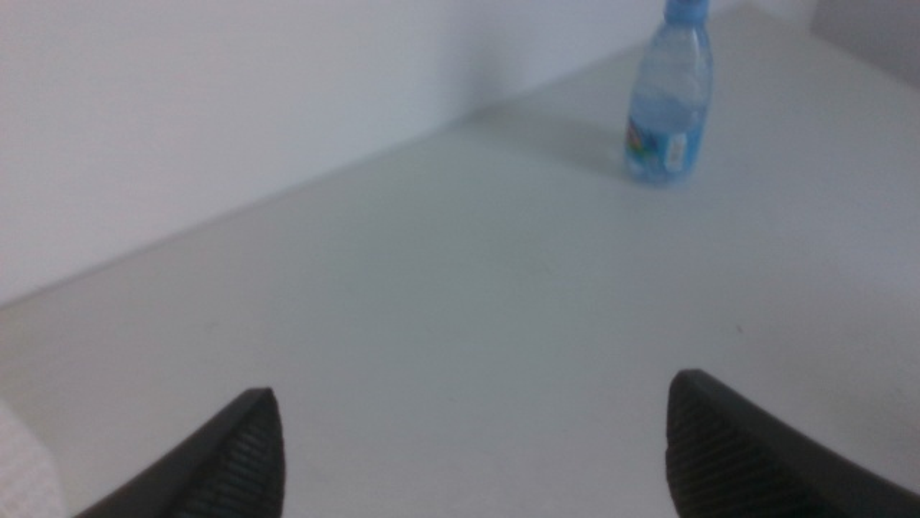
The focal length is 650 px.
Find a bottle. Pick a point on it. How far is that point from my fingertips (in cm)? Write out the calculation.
Where the fingertips would meet: at (487, 418), depth ≈ 11.9 cm
Bottle: at (672, 88), depth ≈ 53.0 cm
Ahead = object depth - fingertip depth = 53.0 - 11.9 = 41.1 cm
Right of the fingertips ≈ 16.2 cm
Down from the fingertips ≈ -16.9 cm
Distance = √(ahead² + right² + down²) = √(41.1² + 16.2² + (-16.9)²) = 47.3 cm
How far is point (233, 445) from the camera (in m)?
0.094
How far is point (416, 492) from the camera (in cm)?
41.7
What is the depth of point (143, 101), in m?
0.507
